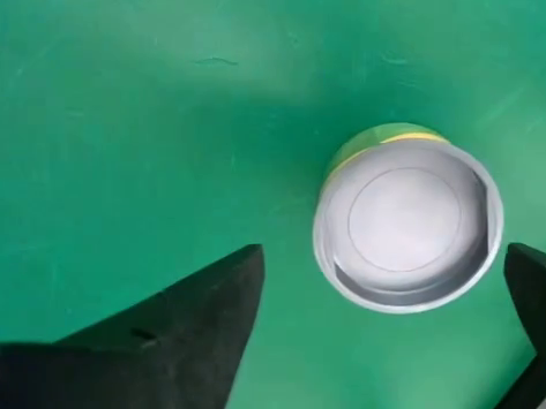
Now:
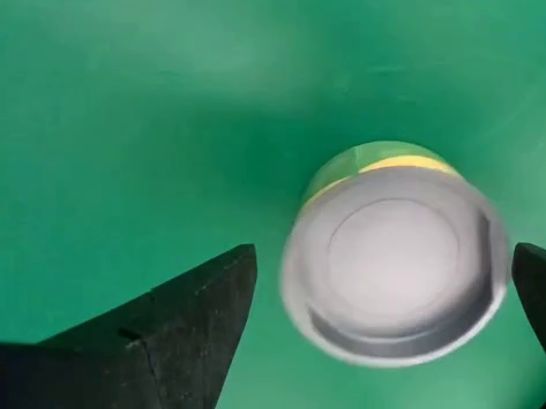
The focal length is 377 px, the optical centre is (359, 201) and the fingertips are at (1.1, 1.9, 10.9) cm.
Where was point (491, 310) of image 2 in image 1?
[486, 263]
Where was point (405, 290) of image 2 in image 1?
[414, 249]
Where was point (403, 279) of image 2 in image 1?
[412, 239]
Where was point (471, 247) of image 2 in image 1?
[470, 211]
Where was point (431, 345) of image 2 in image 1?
[433, 296]
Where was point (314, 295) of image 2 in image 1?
[339, 253]
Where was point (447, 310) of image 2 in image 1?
[448, 266]
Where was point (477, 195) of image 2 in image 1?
[476, 165]
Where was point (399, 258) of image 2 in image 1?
[410, 220]
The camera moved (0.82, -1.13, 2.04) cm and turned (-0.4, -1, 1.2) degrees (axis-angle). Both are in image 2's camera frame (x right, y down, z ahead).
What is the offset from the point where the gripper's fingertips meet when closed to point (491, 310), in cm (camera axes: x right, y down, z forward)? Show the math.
In image 1: (486, 263)
Lens distortion: small
Corrected for the turn = (486, 263) rotated by (0.4, 1, -1.2) degrees = (494, 258)
Disparity in y = 258 − 310 = -52 px
Pixels from centre = 258 − 201 = 57 px
Depth = (focal length × move down − pixels from centre × move ahead) / disparity = (377 × (-1.13) − 57 × 2.04) / (-52) = (-426.01 − 116.28) / (-52) = -542.29 / (-52) = 10.4 cm
Right of the camera = (x − centre x) × depth / focal length = (491 − 359) × 10.4 / 377 = 3.6 cm
Down from the camera = (y − centre y) × depth / focal length = (310 − 201) × 10.4 / 377 = 3.0 cm
From the fingertips = (right, down, depth) − fingertips = (3.6, 3.0, 10.4) − (1.1, 1.9, 10.9) = (2.5, 1.1, -0.5) cm
Would the fingertips close on that exact spot? maybe
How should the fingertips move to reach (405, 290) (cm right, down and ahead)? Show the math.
In image 1: (414, 249)
Lens distortion: small
Corrected for the turn = (414, 249) rotated by (0.4, 1, -1.2) degrees = (422, 245)
Disparity in y = 245 − 290 = -45 px
Pixels from centre = 245 − 201 = 44 px
Depth = (focal length × move down − pixels from centre × move ahead) / disparity = (377 × (-1.13) − 44 × 2.04) / (-45) = (-426.01 − 89.76) / (-45) = -515.77 / (-45) = 11.5 cm
Right of the camera = (x − centre x) × depth / focal length = (405 − 359) × 11.5 / 377 = 1.4 cm
Down from the camera = (y − centre y) × depth / focal length = (290 − 201) × 11.5 / 377 = 2.7 cm
From the fingertips = (right, down, depth) − fingertips = (1.4, 2.7, 11.5) − (1.1, 1.9, 10.9) = (0.3, 0.8, 0.6) cm
Would the fingertips close on that exact spot? maybe
